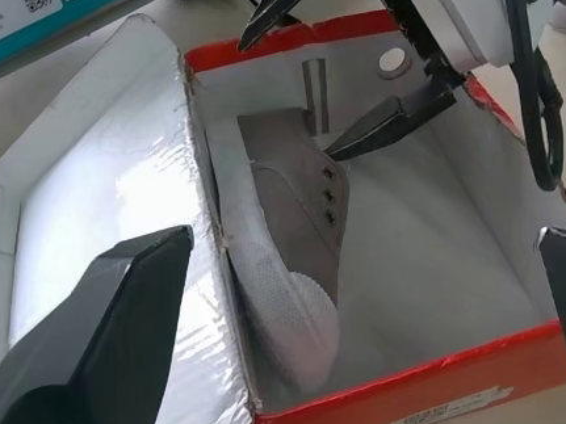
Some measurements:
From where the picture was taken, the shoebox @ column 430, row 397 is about 18cm away.
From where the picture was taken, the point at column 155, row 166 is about 23cm away.
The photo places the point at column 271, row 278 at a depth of 19cm.
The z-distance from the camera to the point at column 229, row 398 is 16cm.
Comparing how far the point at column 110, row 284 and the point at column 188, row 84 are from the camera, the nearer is the point at column 110, row 284.
